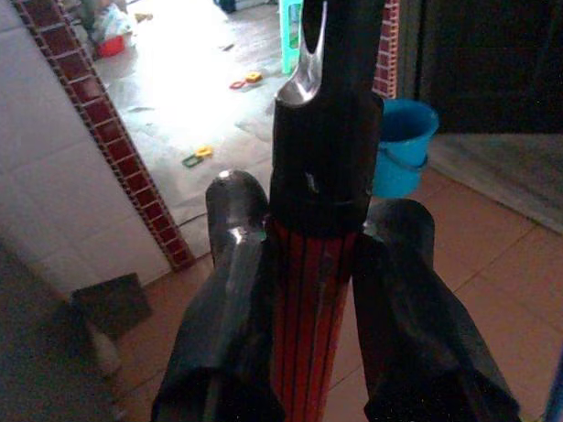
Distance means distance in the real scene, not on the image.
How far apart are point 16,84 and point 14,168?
6.86 inches

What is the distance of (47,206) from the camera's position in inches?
33.09

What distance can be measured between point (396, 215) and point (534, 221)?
3.714ft

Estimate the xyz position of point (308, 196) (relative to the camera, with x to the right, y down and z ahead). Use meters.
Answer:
(0.006, -0.003, 0.076)

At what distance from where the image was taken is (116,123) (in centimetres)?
82.1

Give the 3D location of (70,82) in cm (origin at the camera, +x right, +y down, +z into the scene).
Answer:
(-41.7, -25.3, 73.7)

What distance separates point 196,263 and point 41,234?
0.40 meters

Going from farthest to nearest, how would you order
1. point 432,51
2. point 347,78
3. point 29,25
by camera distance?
point 432,51
point 29,25
point 347,78

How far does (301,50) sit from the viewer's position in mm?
69

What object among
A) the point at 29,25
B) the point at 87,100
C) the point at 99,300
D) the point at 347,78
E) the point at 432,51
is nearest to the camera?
the point at 347,78

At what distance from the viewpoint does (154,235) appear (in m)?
1.01

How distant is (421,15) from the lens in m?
1.13

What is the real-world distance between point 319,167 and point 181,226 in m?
1.21

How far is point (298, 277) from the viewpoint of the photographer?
0.09m

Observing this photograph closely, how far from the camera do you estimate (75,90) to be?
748mm

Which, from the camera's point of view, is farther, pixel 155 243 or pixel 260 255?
pixel 155 243

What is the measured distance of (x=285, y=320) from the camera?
100 mm

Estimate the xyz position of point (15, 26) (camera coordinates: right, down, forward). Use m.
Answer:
(-0.465, -0.323, 0.655)

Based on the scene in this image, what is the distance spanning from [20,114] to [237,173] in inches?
31.73

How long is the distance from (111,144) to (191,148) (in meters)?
0.73

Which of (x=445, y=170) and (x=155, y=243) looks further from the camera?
(x=445, y=170)

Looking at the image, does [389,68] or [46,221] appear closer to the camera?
[46,221]

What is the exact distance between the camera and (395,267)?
0.07 metres
